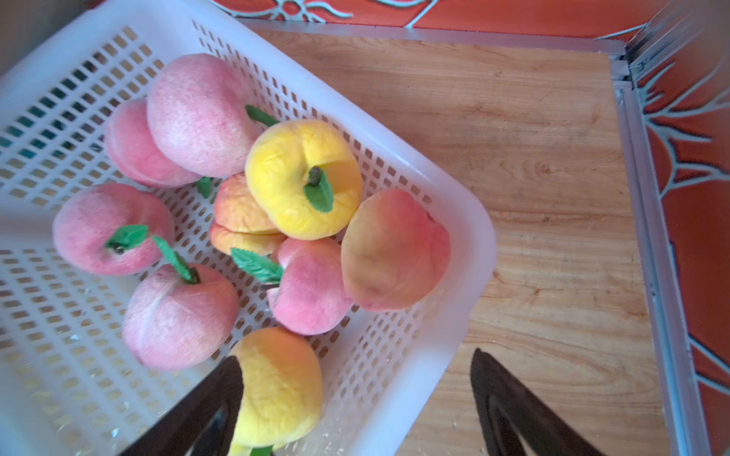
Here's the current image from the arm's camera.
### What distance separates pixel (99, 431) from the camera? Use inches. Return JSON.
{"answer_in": 6.1}

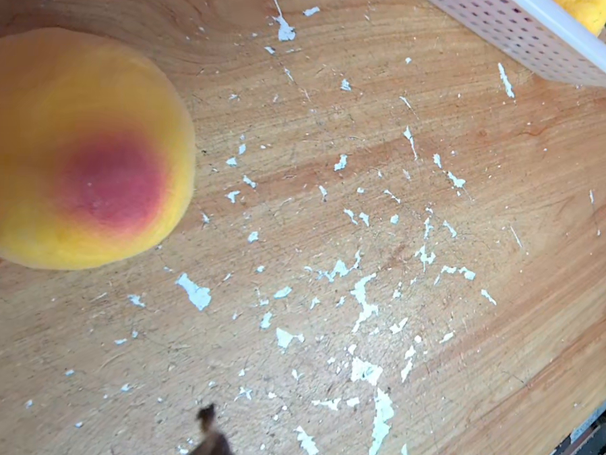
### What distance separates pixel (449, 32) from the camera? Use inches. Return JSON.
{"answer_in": 11.8}

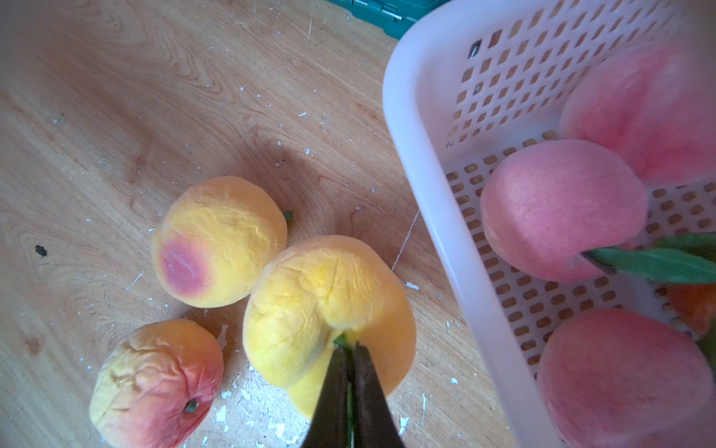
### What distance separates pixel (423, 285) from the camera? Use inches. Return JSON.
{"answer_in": 7.7}

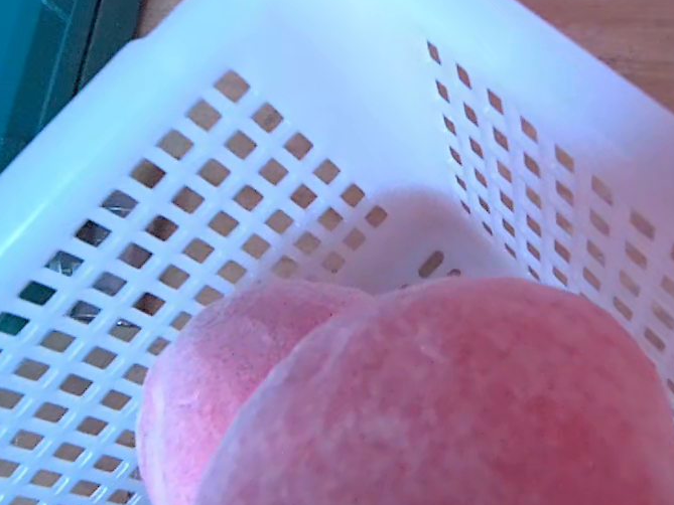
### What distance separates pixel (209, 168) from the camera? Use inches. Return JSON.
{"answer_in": 8.2}

